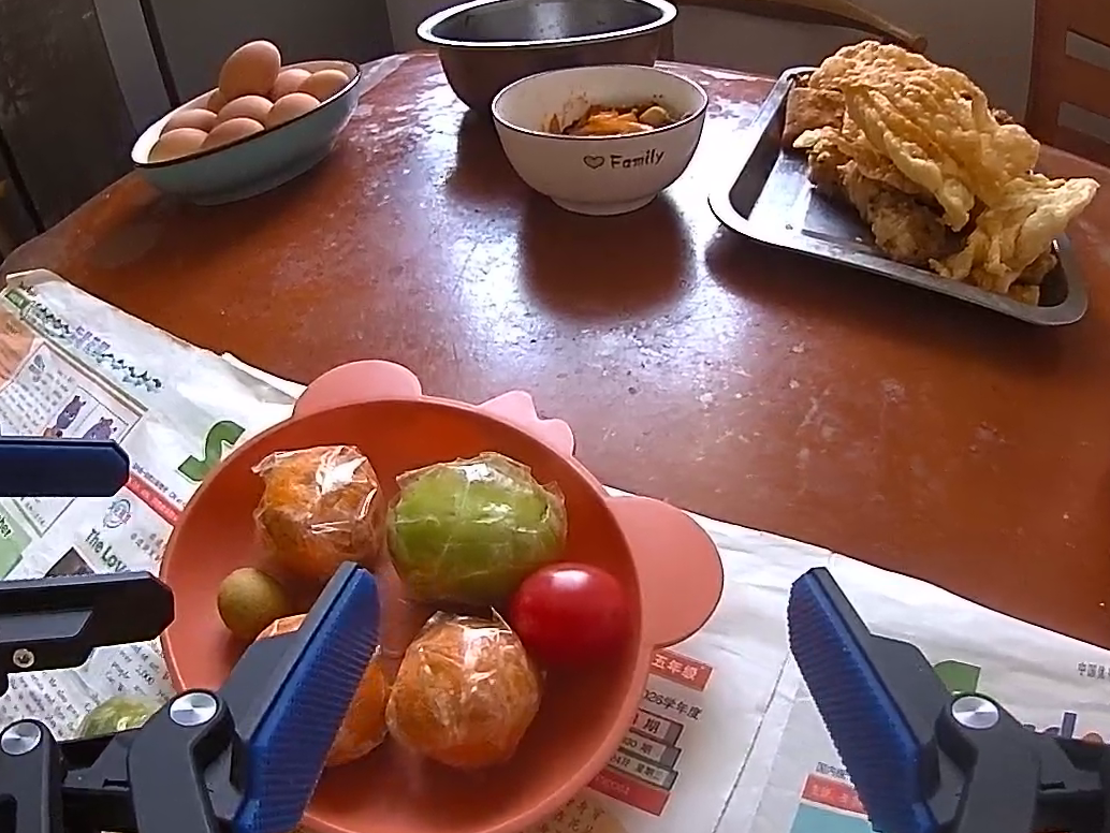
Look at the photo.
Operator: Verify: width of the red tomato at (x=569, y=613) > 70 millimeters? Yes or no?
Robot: no
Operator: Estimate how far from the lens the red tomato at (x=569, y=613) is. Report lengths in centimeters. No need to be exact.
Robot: 16 centimeters
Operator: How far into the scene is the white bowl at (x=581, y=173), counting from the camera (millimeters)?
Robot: 303 millimeters
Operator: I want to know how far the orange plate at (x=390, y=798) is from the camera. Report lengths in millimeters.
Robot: 144 millimeters
